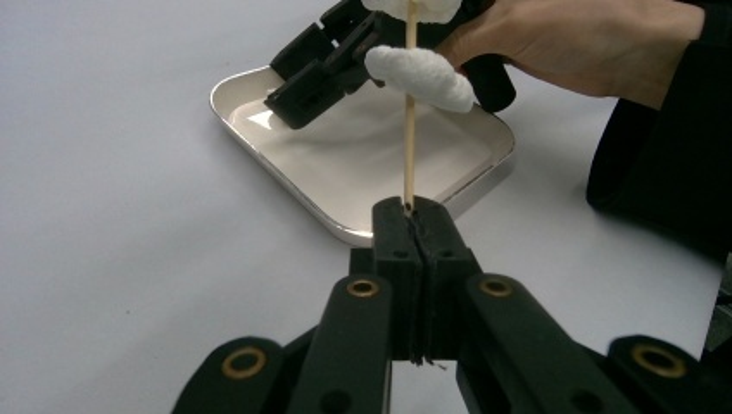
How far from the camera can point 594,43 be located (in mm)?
185

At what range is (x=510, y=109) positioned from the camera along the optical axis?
29.8 centimetres

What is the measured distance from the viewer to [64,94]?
0.731 ft

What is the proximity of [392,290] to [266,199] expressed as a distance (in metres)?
0.14

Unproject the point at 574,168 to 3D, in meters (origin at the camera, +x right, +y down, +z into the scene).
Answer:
(0.146, -0.027, 0.259)

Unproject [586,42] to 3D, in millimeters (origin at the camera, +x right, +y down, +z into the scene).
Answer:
(111, -82, 185)

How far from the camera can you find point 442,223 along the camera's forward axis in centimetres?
9.5

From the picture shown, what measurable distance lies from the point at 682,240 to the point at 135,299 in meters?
0.30

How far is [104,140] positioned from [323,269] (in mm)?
143

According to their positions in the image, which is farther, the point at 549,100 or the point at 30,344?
the point at 549,100

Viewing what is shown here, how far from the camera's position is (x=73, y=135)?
7.92 inches

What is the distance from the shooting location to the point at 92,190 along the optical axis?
0.18 meters

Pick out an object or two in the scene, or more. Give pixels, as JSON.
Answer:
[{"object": "thin wooden skewer", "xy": [410, 145]}]

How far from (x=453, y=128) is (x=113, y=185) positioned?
0.21 metres

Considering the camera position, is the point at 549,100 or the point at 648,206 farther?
the point at 549,100

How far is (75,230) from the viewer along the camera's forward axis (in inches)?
6.42

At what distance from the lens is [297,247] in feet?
0.58

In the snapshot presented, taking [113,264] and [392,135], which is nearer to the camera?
[113,264]
